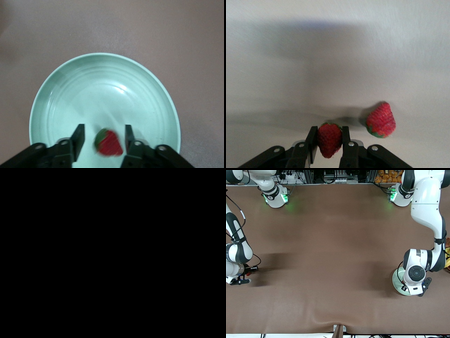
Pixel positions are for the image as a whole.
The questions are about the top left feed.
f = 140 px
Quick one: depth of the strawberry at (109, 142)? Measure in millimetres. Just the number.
168
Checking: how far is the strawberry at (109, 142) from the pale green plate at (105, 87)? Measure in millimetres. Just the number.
74
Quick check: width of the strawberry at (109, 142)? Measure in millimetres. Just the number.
30
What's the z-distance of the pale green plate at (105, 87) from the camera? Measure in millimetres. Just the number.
195
